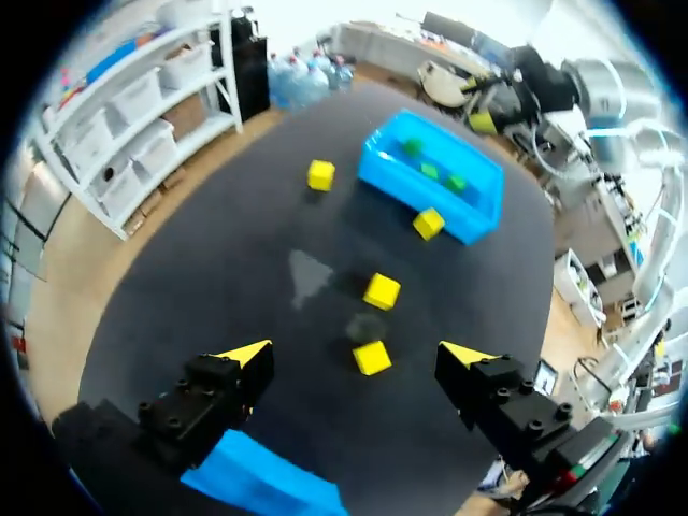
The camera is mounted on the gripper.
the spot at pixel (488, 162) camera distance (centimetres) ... 34.2
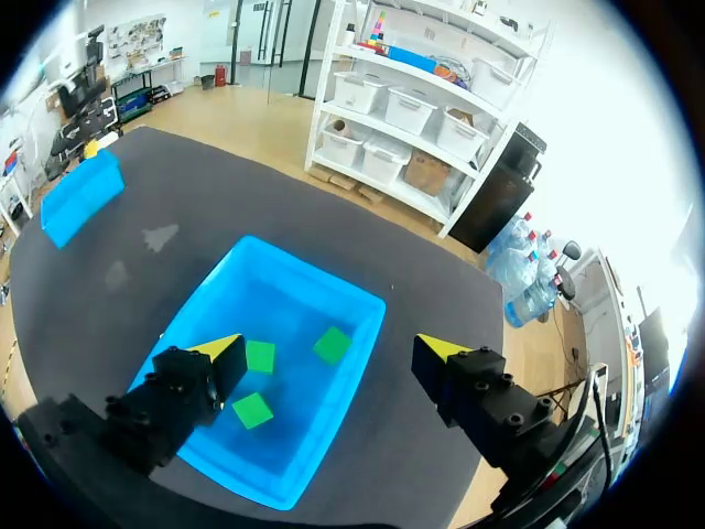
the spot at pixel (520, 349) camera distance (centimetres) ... 107.4
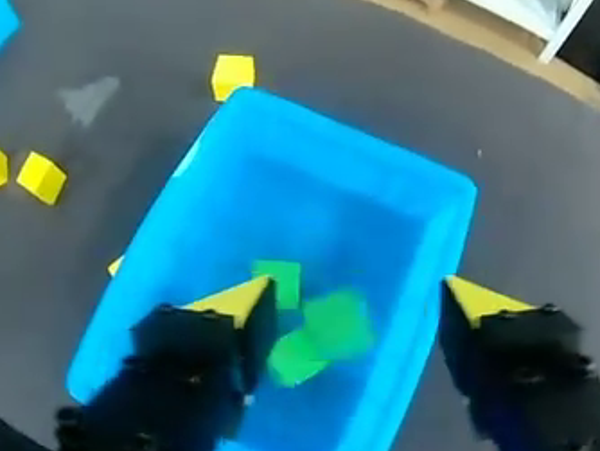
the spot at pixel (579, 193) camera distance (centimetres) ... 28.7
